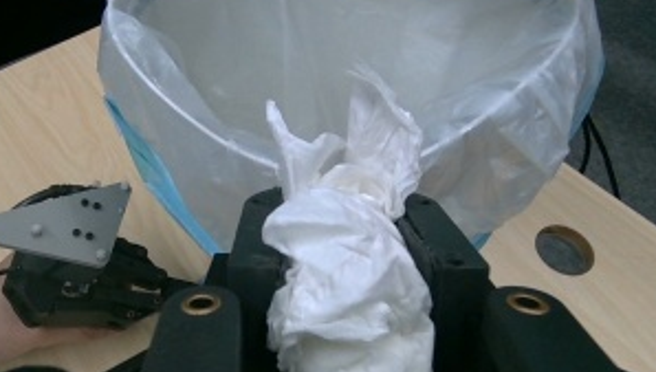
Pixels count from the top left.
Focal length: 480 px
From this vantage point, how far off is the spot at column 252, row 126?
33cm

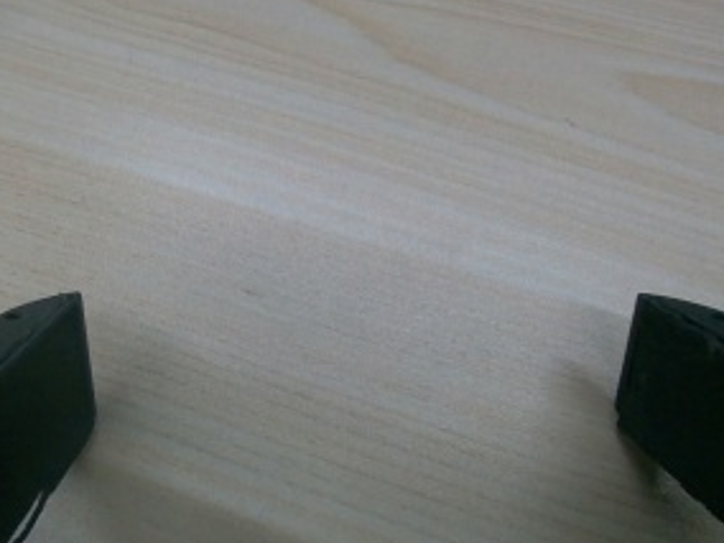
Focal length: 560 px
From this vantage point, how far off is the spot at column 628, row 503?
10cm

